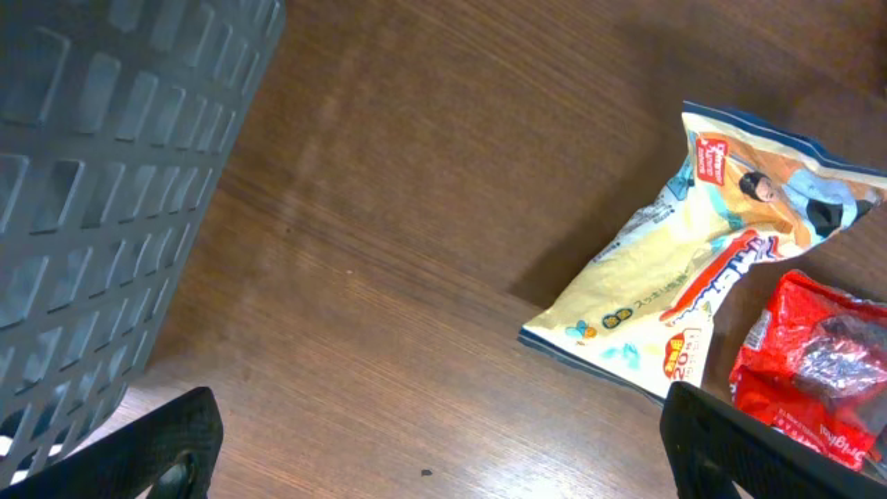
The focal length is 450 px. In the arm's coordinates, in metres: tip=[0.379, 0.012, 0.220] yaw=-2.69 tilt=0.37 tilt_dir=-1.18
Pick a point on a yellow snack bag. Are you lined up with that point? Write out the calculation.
Yellow snack bag: at (762, 194)
Where the gripper would land: (434, 271)
Error right in the picture ≈ 0.173 m
Error up in the picture ≈ 0.053 m
Picture right, in the arm's axes = (cos(yaw), sin(yaw)) = (cos(-2.69), sin(-2.69)) = (-0.900, -0.436)
Picture up, in the arm's axes = (-sin(yaw), cos(yaw)) = (0.436, -0.900)
Move = error right × picture right + error up × picture up = 0.173 × (-0.900, -0.436) + 0.053 × (0.436, -0.900) = (-0.133, -0.123) m
Goal = tip + move = (0.379, 0.012) + (-0.133, -0.123) = (0.246, -0.111) m
Length of the move = √((-0.133)² + (-0.123)²) = 0.181 m
Lined up (within 0.02 m)? 0.181 ≥ 0.02, so no
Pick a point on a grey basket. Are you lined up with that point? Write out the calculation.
Grey basket: at (130, 74)
Where the gripper would land: (434, 271)
Error right in the picture ≈ -0.108 m
Error up in the picture ≈ 0.090 m
Picture right, in the arm's axes = (cos(yaw), sin(yaw)) = (cos(-2.69), sin(-2.69)) = (-0.900, -0.436)
Picture up, in the arm's axes = (-sin(yaw), cos(yaw)) = (0.436, -0.900)
Move = error right × picture right + error up × picture up = -0.108 × (-0.900, -0.436) + 0.090 × (0.436, -0.900) = (0.136, -0.034) m
Goal = tip + move = (0.379, 0.012) + (0.136, -0.034) = (0.515, -0.022) m
Length of the move = √(0.136² + (-0.034)²) = 0.140 m
Lined up (within 0.02 m)? 0.140 ≥ 0.02, so no
